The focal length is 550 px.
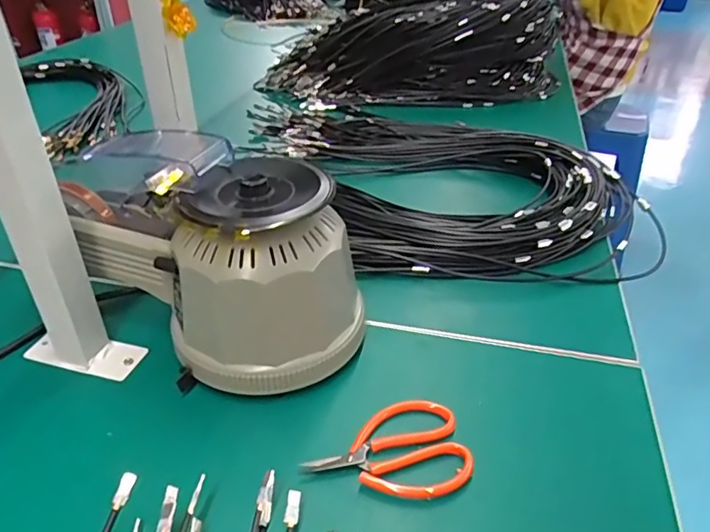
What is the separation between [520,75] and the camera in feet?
3.559

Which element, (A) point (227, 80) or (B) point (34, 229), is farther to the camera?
(A) point (227, 80)

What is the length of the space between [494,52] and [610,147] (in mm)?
967

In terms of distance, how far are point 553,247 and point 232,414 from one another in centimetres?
36.7

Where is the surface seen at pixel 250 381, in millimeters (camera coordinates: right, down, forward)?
(-79, 88, 417)

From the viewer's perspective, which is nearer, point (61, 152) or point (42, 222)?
point (42, 222)

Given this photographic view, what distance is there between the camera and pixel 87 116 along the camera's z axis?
3.128 ft

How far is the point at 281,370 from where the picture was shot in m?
0.417

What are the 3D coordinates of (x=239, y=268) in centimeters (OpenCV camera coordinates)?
(-8.0, 0.2, 38.4)

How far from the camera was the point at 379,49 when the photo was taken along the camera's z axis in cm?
101.3

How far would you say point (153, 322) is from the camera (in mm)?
494

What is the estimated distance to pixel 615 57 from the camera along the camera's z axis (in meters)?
1.506

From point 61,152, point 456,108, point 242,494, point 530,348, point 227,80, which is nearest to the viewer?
point 242,494

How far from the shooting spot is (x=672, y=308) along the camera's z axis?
5.976 feet

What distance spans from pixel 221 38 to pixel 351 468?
139.6cm

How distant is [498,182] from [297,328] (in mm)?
462

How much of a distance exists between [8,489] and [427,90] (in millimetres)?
908

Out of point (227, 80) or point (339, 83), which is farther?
point (227, 80)

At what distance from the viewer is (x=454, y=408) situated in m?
0.425

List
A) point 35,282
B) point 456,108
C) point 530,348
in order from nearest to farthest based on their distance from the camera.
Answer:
1. point 35,282
2. point 530,348
3. point 456,108

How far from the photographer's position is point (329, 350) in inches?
17.04

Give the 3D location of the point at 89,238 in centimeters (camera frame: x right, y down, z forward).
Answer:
(-21.5, -2.2, 44.8)

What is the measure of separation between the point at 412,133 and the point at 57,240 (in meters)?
0.578
